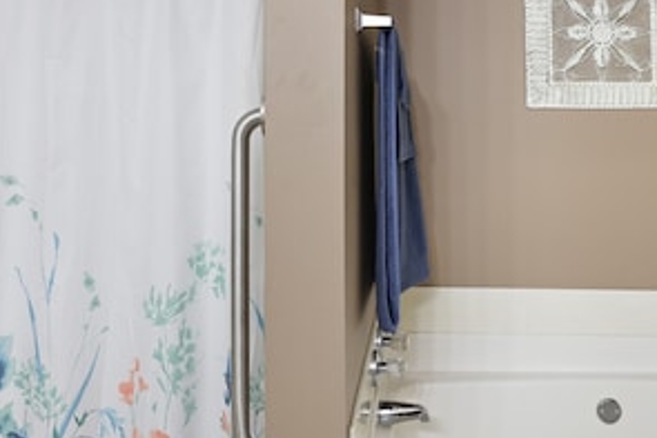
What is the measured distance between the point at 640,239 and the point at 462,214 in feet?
1.75

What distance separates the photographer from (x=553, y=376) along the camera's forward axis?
2195 mm

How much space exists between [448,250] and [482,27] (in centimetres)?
67

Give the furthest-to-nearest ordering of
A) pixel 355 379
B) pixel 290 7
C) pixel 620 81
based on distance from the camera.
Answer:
pixel 620 81, pixel 355 379, pixel 290 7

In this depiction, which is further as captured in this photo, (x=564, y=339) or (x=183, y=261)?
(x=564, y=339)

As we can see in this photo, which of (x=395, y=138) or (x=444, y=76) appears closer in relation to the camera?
(x=395, y=138)

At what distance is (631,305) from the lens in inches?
87.2

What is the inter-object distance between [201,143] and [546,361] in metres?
1.25

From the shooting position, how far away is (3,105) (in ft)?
5.14

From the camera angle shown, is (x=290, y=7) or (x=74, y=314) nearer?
(x=290, y=7)

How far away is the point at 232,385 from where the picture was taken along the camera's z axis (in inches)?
53.1

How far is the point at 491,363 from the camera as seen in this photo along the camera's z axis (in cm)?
224

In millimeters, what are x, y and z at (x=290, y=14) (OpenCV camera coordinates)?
(-59, -327, 1194)

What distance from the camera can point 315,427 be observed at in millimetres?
1271

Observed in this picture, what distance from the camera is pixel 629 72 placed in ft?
7.00

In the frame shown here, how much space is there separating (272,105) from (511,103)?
1.17 m

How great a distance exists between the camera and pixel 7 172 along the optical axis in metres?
1.57

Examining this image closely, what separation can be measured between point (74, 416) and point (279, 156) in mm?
742

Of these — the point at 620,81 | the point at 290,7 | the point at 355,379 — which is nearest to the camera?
the point at 290,7

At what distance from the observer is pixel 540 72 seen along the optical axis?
2.16 meters

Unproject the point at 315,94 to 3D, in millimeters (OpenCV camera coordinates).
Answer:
(-19, -200, 1205)

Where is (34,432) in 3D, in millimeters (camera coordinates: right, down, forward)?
(-557, 402, 1622)

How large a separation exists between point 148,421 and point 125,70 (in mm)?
692
